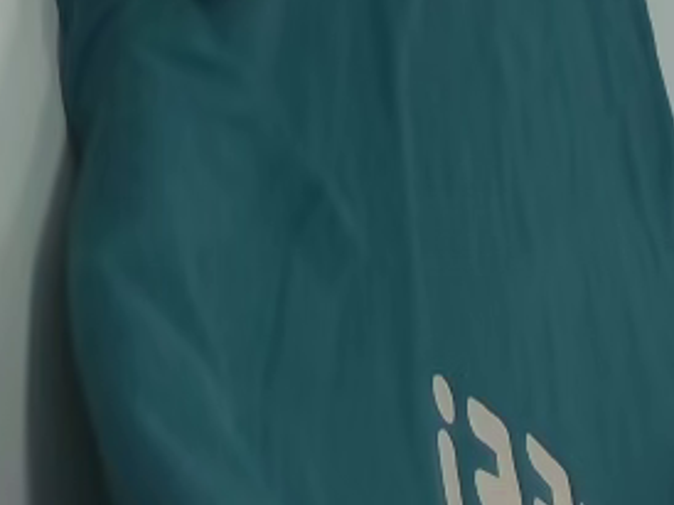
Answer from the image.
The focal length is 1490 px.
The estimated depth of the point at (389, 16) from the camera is 449 mm.
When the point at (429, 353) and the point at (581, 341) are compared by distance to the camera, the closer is the point at (429, 353).
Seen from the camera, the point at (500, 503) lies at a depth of 405 mm.
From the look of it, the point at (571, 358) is 506 mm from the camera.
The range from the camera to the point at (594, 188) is 606 mm.
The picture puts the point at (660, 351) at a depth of 616 mm.
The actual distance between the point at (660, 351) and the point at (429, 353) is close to 247 mm.
